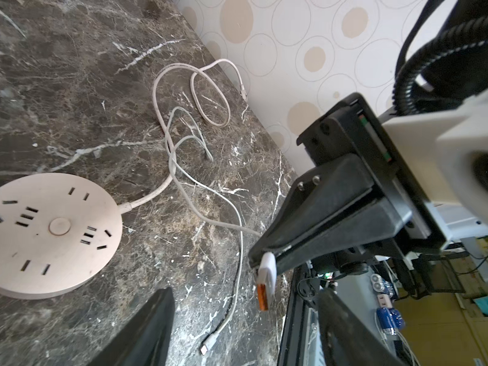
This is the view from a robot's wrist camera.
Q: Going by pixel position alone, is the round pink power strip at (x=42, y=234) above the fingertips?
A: yes
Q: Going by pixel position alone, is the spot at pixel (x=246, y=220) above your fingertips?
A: yes
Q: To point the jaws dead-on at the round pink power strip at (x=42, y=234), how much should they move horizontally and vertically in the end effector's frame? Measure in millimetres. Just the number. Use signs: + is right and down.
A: -169, 26
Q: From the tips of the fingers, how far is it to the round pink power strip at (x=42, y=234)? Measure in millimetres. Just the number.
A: 185
